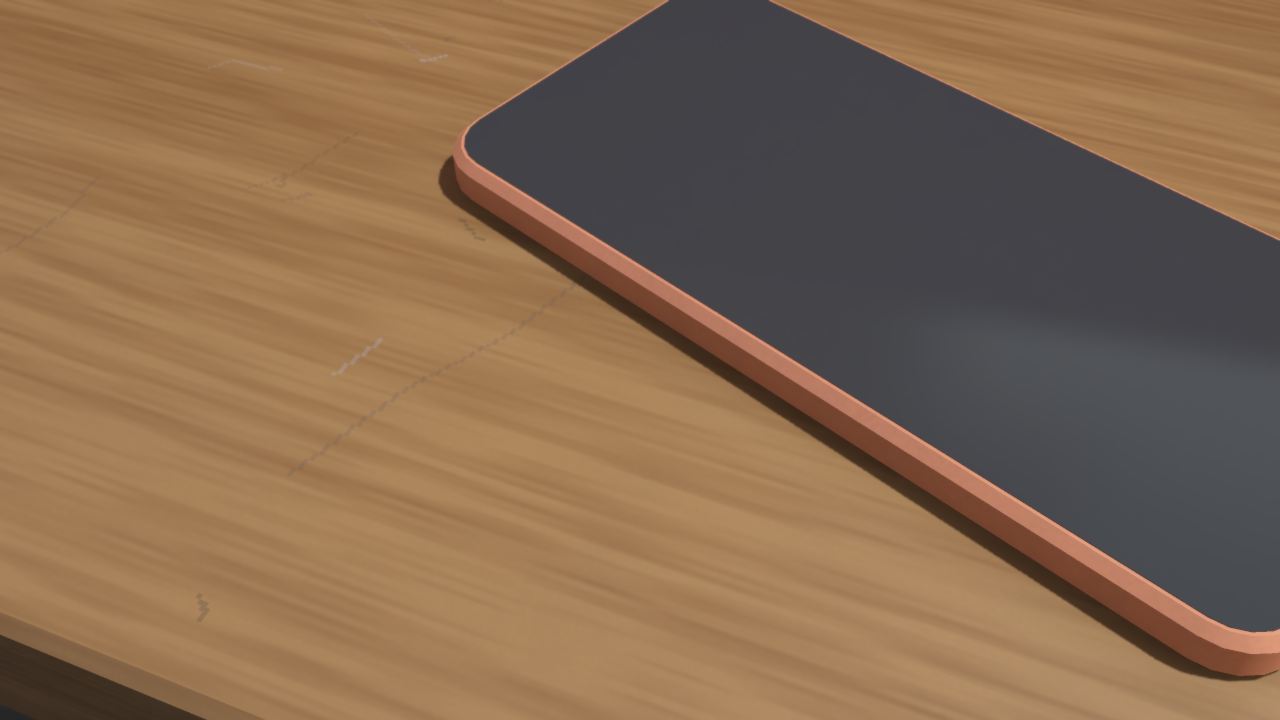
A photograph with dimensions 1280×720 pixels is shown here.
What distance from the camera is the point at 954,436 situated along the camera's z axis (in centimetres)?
18.5

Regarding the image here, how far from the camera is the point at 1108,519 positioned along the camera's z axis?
175 millimetres

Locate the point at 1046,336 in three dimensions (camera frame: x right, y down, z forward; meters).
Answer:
(0.058, -0.003, 0.197)

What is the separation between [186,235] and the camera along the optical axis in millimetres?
228

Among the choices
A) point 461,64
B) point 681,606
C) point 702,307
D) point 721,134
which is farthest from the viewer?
point 461,64

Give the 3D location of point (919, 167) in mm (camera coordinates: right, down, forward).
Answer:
(45, -31, 223)

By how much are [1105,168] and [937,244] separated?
3.4 cm

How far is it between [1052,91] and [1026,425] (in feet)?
0.29

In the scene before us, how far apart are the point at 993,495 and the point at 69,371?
0.14m

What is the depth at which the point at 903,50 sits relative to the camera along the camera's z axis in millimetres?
259

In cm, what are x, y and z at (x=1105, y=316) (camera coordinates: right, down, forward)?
(6.7, -0.6, 20.0)

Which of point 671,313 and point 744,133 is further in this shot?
point 744,133

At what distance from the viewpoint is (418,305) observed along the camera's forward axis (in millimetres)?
216

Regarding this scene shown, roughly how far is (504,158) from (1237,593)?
0.416 feet

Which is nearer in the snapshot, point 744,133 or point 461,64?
point 744,133

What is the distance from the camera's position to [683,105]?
23.5cm

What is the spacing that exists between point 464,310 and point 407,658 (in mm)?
61

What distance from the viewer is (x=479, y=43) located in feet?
0.86

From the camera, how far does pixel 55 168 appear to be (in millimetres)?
240

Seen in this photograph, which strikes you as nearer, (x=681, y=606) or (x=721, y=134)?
(x=681, y=606)

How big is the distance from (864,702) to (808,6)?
15.0cm

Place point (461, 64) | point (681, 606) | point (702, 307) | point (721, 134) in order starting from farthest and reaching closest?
1. point (461, 64)
2. point (721, 134)
3. point (702, 307)
4. point (681, 606)

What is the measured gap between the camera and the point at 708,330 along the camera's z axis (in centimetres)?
20.3
